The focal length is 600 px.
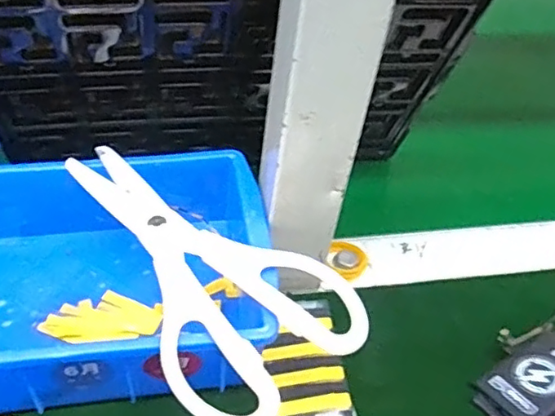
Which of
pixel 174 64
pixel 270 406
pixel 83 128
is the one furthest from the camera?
pixel 83 128

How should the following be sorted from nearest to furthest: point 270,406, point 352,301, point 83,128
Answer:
point 270,406 → point 352,301 → point 83,128

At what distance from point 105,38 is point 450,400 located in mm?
277

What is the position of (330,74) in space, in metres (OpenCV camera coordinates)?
(0.024, -0.060, 0.268)

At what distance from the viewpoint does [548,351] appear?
0.353 m

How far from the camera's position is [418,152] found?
2.607 ft

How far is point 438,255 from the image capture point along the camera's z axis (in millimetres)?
422

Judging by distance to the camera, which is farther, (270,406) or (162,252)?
(162,252)

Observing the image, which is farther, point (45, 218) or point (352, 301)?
point (45, 218)

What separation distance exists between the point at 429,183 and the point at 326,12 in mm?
607

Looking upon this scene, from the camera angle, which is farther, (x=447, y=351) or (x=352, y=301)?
(x=447, y=351)

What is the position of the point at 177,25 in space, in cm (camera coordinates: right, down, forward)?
(-5.4, -9.9, 31.8)

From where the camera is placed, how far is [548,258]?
428mm

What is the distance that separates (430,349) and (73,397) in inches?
8.09

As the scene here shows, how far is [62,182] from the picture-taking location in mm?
356

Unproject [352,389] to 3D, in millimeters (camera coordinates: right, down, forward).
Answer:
(42, 102, 338)

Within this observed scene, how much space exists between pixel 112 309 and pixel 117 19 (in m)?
0.168

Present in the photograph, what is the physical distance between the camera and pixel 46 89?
35.4 centimetres

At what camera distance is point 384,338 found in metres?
0.366

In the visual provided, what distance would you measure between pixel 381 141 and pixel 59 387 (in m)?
0.290

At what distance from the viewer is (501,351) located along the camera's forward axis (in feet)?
1.178

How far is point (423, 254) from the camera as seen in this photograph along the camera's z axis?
42.1cm
